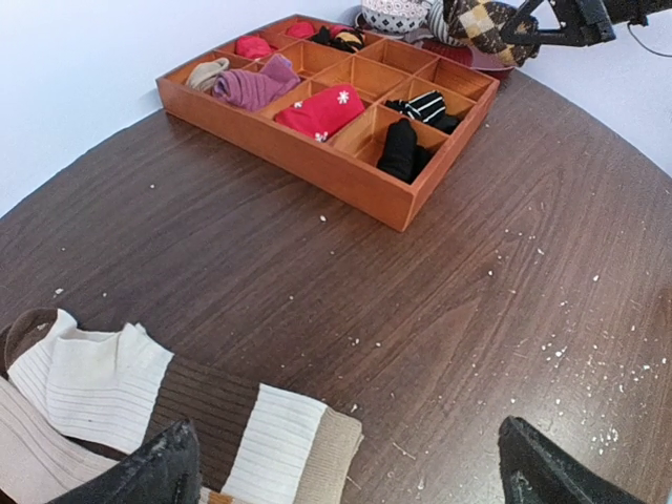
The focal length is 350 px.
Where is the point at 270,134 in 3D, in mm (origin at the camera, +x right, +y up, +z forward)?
(-69, 116, 305)

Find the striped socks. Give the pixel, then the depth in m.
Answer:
(126, 404), 0.196 m

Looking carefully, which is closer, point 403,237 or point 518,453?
point 518,453

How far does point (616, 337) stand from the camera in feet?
0.84

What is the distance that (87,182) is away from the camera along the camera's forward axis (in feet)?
1.04

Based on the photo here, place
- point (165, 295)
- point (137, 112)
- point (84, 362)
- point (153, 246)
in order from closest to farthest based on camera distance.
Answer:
point (84, 362) → point (165, 295) → point (153, 246) → point (137, 112)

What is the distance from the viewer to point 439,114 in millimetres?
345

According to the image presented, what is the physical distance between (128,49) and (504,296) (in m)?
0.49

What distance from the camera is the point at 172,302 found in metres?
0.25

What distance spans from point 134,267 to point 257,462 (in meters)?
0.19

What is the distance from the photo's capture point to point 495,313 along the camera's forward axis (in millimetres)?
264

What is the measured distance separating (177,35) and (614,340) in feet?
1.97

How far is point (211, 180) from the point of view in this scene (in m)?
0.32

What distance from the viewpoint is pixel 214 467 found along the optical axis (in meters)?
0.18

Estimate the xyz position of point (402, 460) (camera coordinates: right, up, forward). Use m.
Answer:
(0.037, -0.128, 0.202)

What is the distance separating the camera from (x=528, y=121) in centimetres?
43.0

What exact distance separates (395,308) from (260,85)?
0.833 feet

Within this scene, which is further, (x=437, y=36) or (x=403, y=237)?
(x=437, y=36)
